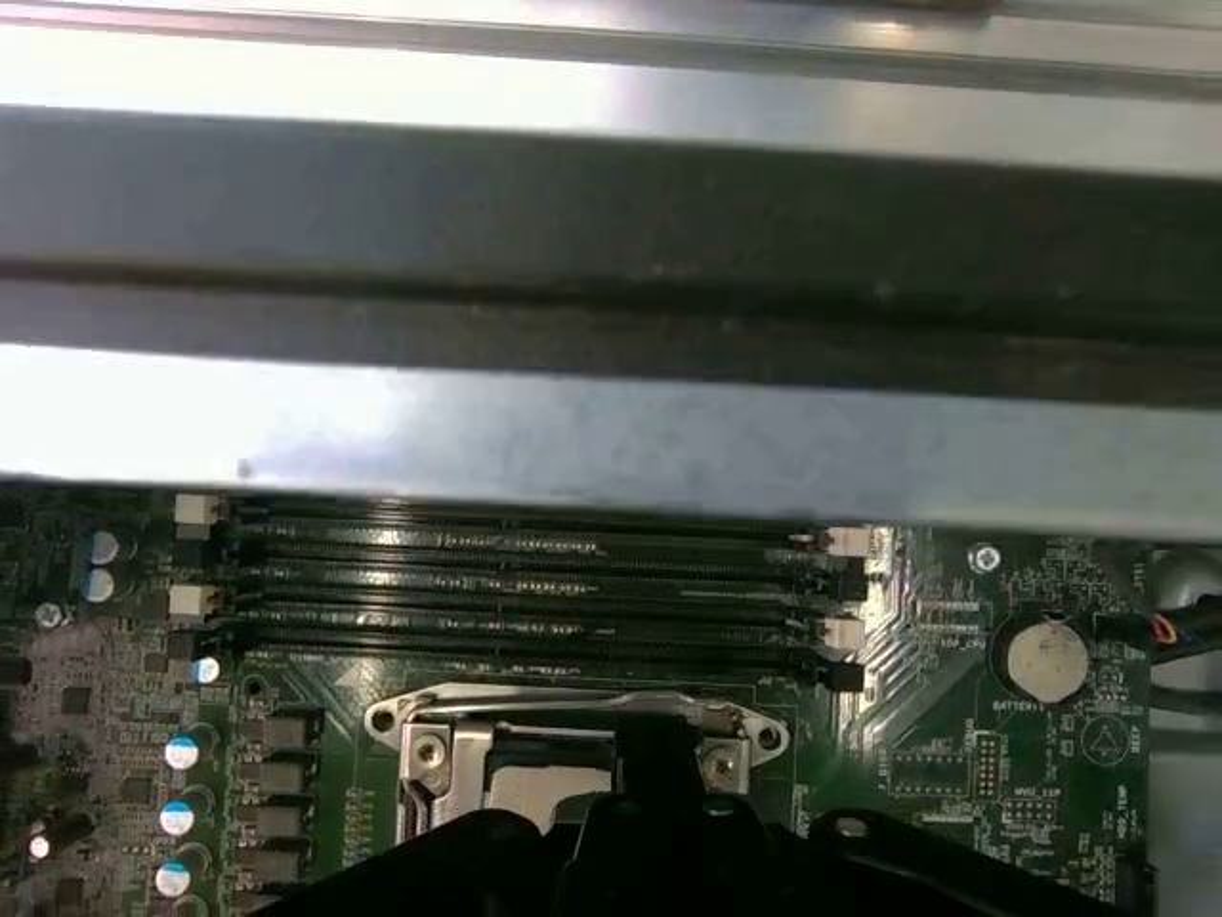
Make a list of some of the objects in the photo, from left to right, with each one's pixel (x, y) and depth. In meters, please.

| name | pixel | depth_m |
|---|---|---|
| green motherboard | [186, 696] | 0.182 |
| silver capacitor | [189, 864] | 0.177 |
| black RAM slot | [279, 509] | 0.174 |
| black RAM slot | [281, 575] | 0.181 |
| black RAM slot | [562, 610] | 0.183 |
| black RAM slot | [583, 627] | 0.183 |
| black RAM slot | [632, 660] | 0.183 |
| black RAM slot | [781, 566] | 0.183 |
| black cable | [1159, 740] | 0.201 |
| black cable | [1163, 654] | 0.198 |
| black cable | [1184, 702] | 0.202 |
| black cable | [1205, 614] | 0.196 |

